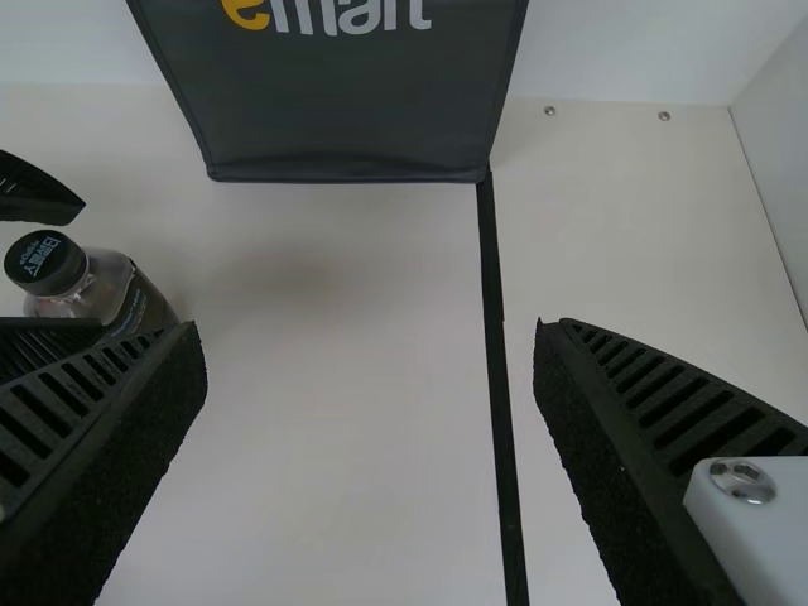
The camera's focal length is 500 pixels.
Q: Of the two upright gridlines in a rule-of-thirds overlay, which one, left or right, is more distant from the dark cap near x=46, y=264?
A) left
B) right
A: B
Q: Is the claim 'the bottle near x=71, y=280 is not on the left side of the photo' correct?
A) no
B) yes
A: A
